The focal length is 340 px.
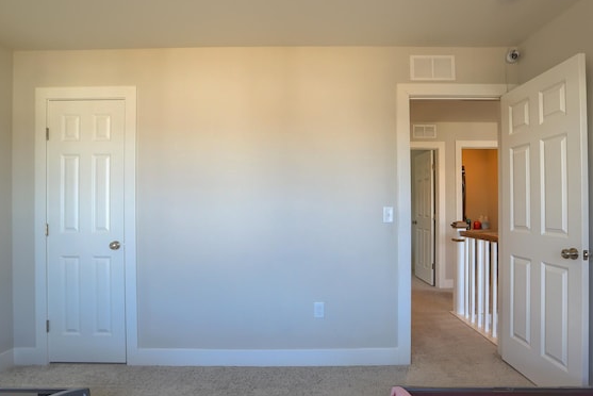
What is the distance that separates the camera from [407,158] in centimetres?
254

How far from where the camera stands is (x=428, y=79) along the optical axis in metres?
2.57

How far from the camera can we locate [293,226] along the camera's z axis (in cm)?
260

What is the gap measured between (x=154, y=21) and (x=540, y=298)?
3.09 meters

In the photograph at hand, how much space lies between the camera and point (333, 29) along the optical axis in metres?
2.31

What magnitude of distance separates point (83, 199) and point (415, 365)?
285 centimetres

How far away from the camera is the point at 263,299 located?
261 cm

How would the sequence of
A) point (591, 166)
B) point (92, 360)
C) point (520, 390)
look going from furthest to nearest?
point (92, 360) → point (591, 166) → point (520, 390)

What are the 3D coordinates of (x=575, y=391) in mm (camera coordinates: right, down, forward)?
(1274, 881, 1533)

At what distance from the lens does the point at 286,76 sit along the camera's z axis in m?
2.59

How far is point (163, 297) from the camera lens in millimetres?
2636

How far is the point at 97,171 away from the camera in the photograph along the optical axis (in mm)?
2661

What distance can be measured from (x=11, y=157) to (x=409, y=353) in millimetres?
3408

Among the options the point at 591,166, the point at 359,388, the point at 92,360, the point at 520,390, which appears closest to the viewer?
the point at 520,390

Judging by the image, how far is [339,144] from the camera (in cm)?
258

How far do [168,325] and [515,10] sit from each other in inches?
127

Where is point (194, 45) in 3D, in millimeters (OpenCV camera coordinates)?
(-780, -1169, 2572)

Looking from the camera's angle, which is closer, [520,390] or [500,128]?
[520,390]

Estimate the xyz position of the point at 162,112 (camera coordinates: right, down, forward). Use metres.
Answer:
(-1.04, -0.67, 2.63)

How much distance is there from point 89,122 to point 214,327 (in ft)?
6.09

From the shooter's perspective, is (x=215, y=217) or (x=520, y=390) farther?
(x=215, y=217)

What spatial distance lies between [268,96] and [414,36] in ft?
3.79

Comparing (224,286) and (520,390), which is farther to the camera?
(224,286)
